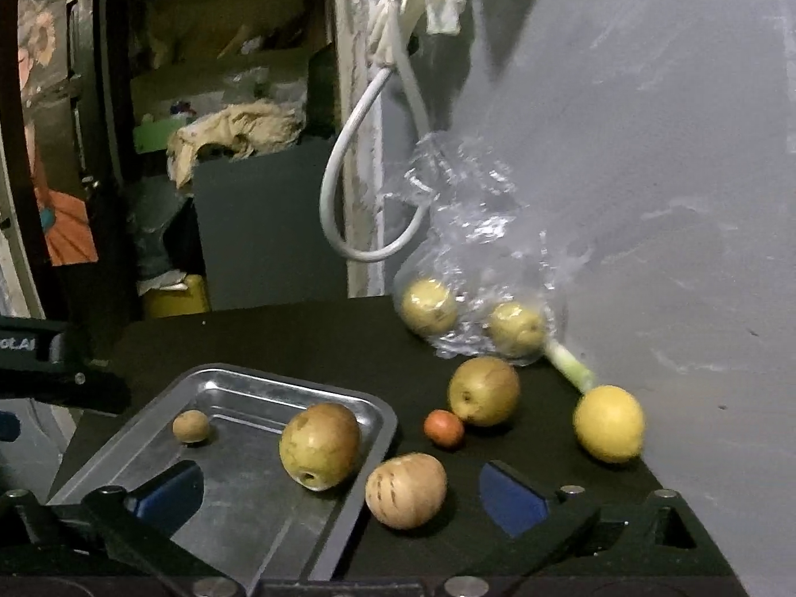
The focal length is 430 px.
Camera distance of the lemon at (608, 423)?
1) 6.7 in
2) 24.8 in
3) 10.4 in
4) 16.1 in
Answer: 3)
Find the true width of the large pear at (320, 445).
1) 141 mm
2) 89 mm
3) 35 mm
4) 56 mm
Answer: 4)
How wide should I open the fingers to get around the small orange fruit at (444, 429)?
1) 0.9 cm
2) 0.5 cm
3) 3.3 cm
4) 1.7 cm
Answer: 3)
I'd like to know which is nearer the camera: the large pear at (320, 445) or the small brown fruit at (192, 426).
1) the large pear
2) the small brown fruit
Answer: 1)
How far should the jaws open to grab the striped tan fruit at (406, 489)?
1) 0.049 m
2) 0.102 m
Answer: 1)
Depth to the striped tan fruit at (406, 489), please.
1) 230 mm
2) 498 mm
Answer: 1)
